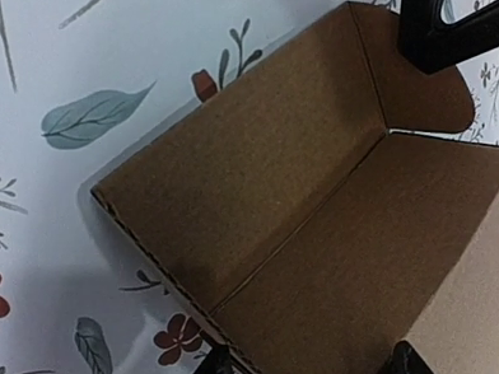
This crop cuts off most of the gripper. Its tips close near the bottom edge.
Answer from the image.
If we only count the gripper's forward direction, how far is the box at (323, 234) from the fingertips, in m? 0.049
